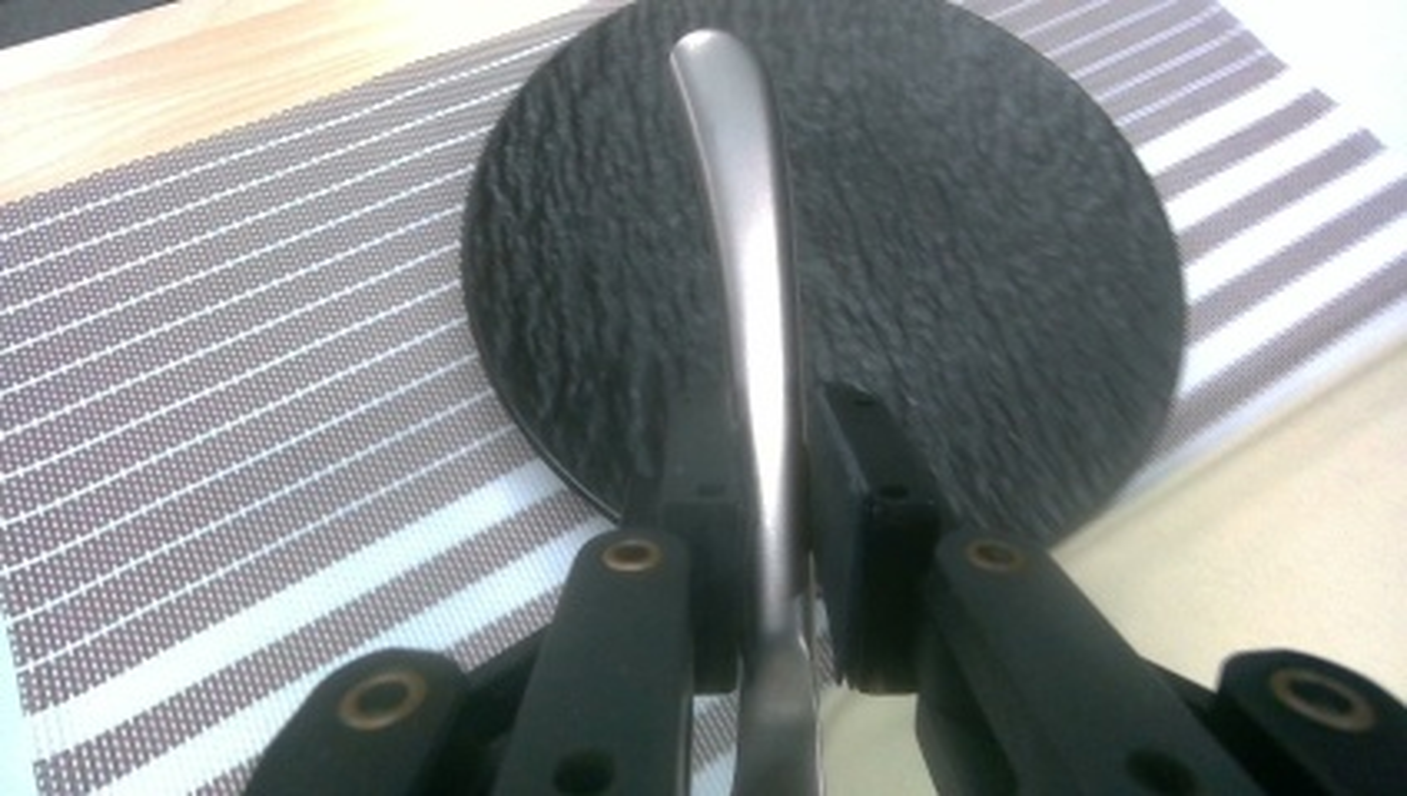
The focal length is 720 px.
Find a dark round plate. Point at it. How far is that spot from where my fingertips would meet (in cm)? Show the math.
Where the fingertips would meet: at (765, 446), depth ≈ 11.4 cm
Dark round plate: at (990, 273), depth ≈ 22.1 cm
Forward = object depth - fingertip depth = 22.1 - 11.4 = 10.7 cm
Right of the fingertips ≈ 7.8 cm
Down from the fingertips ≈ -4.6 cm
Distance = √(forward² + right² + down²) = √(10.7² + 7.8² + (-4.6)²) = 14.0 cm
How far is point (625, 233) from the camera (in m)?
0.217
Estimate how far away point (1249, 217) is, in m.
0.246
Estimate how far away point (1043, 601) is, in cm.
6.4
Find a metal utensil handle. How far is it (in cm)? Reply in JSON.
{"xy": [721, 81], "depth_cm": 11.0}
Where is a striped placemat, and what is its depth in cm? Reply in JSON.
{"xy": [287, 509], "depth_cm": 18.9}
